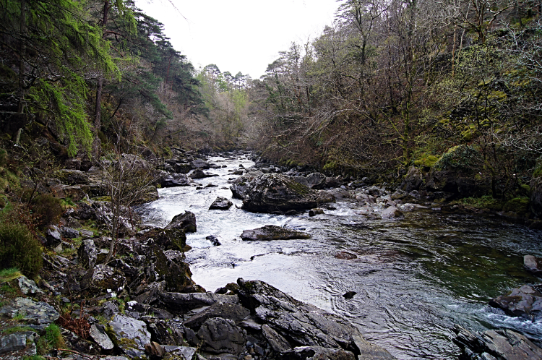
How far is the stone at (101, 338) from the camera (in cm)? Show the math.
Edge pixels: (91, 325), (111, 349)
True span ≈ 34.3 cm
Span in pixels = √((111 − 91)² + (349 − 325)²) = 31 px
Focal length ≈ 280 px
Depth = focal length × true span ÷ span in pixels = 280 × 34.3 ÷ 31 = 309.8 cm
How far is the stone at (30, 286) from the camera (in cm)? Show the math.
Edge pixels: (22, 275), (39, 295)
True span ≈ 33.2 cm
Span in pixels = √((39 − 22)² + (295 − 275)²) = 26 px
Depth = focal length × true span ÷ span in pixels = 280 × 33.2 ÷ 26 = 357.5 cm
